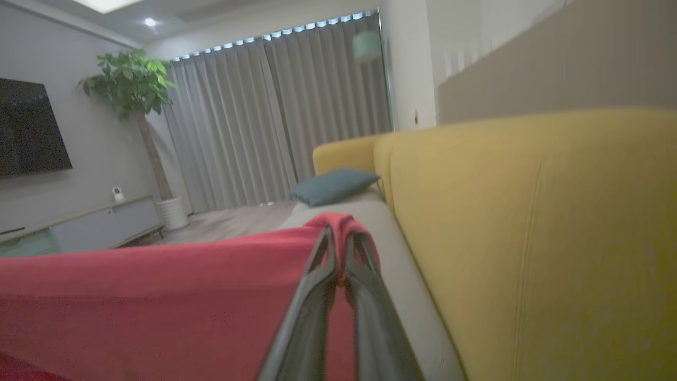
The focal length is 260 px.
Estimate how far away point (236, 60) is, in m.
3.323
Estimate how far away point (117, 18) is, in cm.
267.8
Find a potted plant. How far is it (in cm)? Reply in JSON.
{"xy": [133, 82], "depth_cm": 263.6}
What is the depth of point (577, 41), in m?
0.495
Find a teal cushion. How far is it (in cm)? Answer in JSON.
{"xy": [333, 187], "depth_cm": 153.3}
